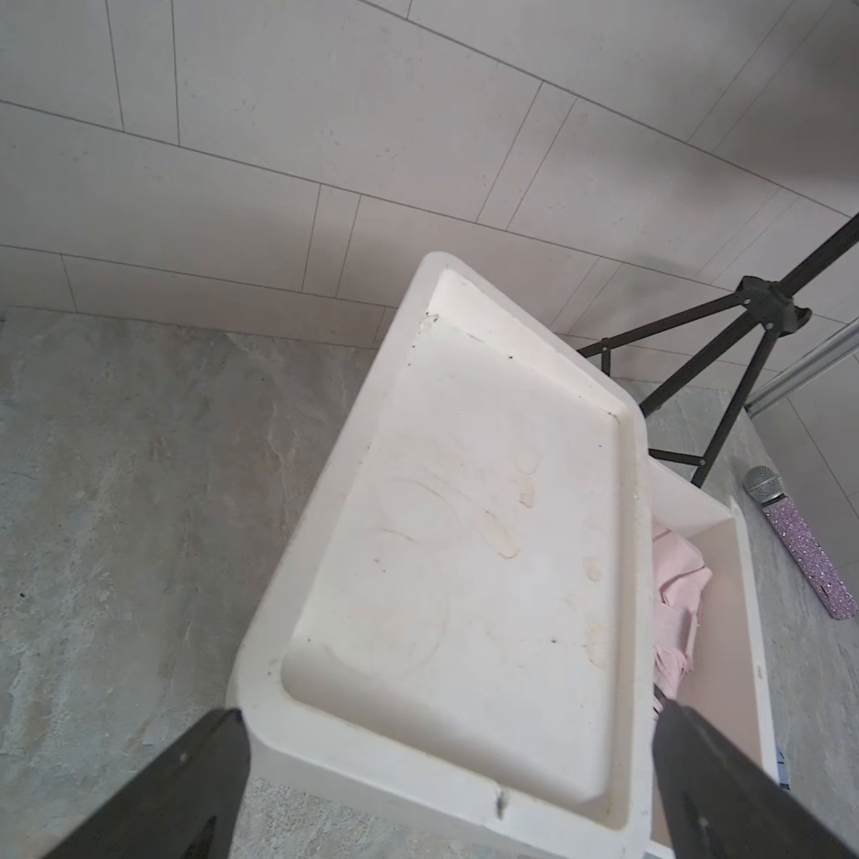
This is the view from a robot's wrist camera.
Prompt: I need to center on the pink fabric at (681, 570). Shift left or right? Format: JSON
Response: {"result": "right"}

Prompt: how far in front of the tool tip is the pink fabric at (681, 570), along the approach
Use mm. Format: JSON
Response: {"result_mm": 222}

